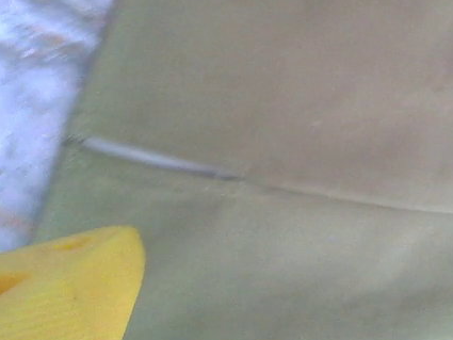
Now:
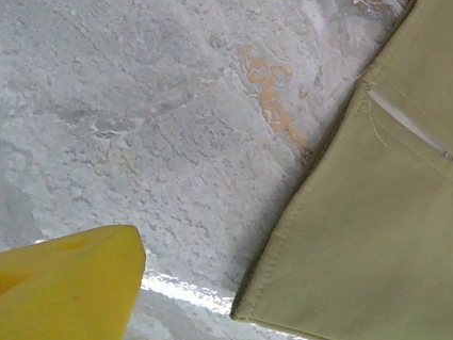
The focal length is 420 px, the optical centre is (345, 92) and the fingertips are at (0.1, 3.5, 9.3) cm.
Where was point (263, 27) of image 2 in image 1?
out of view
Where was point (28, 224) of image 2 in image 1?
out of view
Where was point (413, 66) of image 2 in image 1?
[135, 97]
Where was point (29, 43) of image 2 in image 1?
out of view
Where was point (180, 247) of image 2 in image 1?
out of view
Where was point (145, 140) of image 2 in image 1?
out of view
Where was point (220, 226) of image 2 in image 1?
out of view
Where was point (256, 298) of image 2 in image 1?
out of view
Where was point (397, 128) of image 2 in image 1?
[136, 168]
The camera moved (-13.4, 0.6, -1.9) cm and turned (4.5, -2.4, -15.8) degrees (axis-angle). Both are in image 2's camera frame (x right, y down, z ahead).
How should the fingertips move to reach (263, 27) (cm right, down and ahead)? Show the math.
Match in image 1: out of view, so can't triangulate
Depth ≈ 19.4 cm
Right of the camera = (x - centre x) × depth / focal length = (263 - 345) × 19.4 / 420 = -3.8 cm
Down from the camera = (y - centre y) × depth / focal length = (27 - 92) × 19.4 / 420 = -3.0 cm
From the fingertips = (right, down, depth) - fingertips = (-3.8, -3.0, 19.4) - (0.1, 3.5, 9.3) = (-3.9, -6.5, 10.1) cm
Between the fingers? no
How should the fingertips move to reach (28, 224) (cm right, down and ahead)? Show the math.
Match in image 1: out of view, so can't triangulate
Depth ≈ 16.3 cm
Right of the camera ≈ -12.5 cm
Down from the camera ≈ 5.2 cm
From the fingertips = (right, down, depth) - fingertips = (-12.5, 5.2, 16.3) - (0.1, 3.5, 9.3) = (-12.6, 1.7, 7.0) cm
Between the fingers? no
